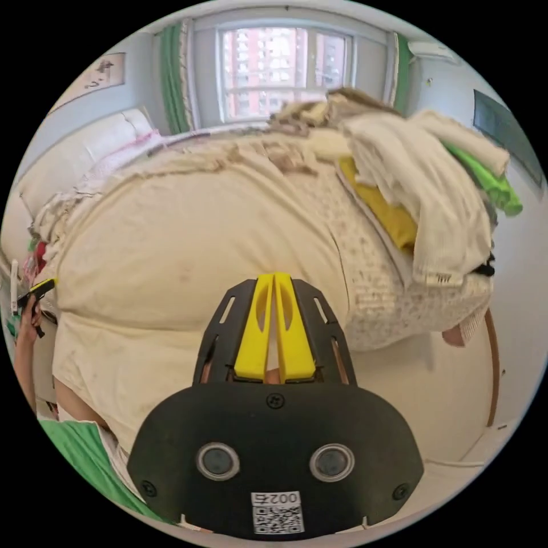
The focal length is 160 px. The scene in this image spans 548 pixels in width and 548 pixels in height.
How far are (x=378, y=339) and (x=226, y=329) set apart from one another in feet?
0.97

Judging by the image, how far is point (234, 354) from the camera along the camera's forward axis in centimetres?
6.5

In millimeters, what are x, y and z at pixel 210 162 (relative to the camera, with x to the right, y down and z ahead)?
(-192, -334, 374)

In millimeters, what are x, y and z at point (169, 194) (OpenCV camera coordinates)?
(-262, -204, 310)

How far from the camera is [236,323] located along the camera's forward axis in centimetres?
7.8

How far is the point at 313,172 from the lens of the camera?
1.124 ft

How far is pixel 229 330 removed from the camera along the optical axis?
0.07 metres

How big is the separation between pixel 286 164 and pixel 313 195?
0.14m

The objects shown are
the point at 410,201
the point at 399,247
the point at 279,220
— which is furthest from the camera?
the point at 279,220

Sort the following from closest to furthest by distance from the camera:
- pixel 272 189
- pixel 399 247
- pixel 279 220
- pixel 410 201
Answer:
pixel 410 201, pixel 399 247, pixel 279 220, pixel 272 189

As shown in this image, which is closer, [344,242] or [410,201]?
[410,201]

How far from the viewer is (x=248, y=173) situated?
330 mm

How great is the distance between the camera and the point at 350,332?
9.29 inches

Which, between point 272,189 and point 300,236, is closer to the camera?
point 300,236

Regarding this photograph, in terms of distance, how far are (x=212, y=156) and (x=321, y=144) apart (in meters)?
0.35

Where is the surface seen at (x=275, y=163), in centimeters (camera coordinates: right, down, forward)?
(-0.1, -29.6, 35.5)

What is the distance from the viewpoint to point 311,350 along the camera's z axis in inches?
2.64

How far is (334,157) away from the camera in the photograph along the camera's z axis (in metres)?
0.38

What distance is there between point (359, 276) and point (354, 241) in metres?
0.06

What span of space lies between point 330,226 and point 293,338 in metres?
0.20

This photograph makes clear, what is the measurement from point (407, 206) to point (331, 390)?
234 millimetres

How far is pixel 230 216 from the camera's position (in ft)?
0.83

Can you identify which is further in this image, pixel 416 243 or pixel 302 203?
pixel 302 203
